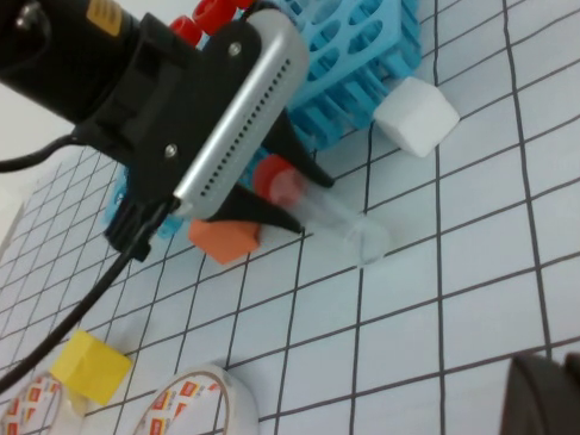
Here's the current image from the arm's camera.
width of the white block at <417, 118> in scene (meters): 0.040
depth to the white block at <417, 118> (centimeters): 39.2
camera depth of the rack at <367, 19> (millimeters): 437
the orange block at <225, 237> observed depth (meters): 0.455
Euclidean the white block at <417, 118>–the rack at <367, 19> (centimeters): 8.2
